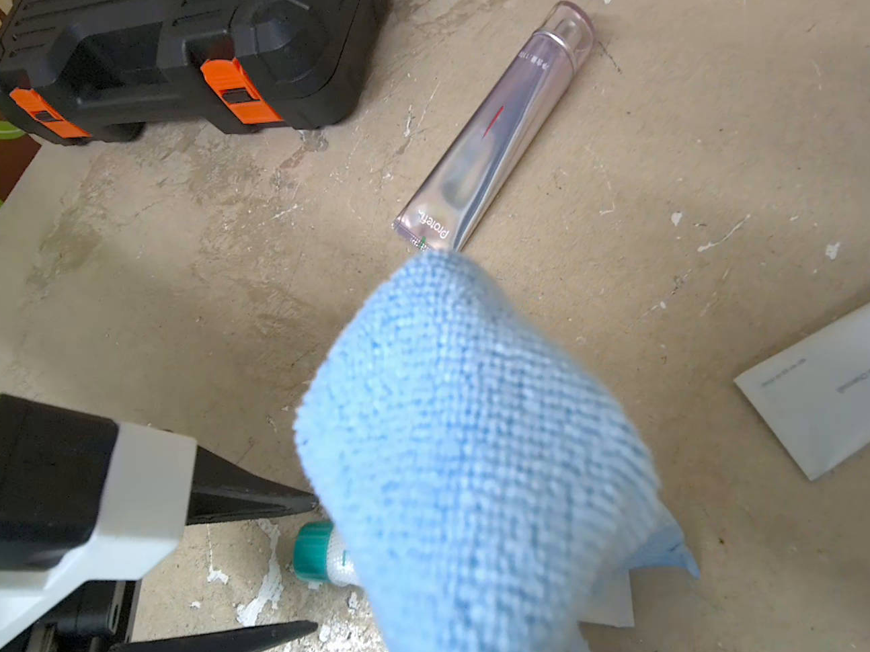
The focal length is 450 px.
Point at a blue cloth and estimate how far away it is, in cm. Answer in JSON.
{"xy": [479, 461], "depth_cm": 5.8}
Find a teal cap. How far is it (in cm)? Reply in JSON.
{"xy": [313, 537], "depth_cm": 22.6}
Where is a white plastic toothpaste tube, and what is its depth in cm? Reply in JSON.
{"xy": [851, 380], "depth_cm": 19.0}
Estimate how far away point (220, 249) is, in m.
0.350
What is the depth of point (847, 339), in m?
0.194
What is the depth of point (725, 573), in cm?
19.5
